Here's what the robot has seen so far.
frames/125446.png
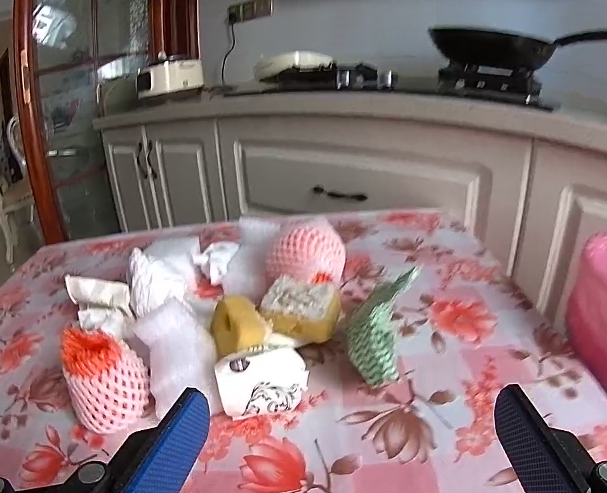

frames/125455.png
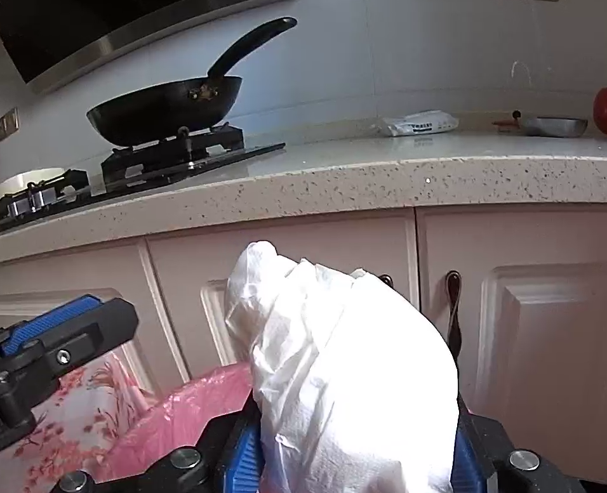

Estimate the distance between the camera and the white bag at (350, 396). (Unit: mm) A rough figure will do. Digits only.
86
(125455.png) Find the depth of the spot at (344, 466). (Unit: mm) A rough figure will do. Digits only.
80
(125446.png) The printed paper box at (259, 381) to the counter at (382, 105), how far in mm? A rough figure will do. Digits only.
538
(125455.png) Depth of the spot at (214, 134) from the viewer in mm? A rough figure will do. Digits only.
659
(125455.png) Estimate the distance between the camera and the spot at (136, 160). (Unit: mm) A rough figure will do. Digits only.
641
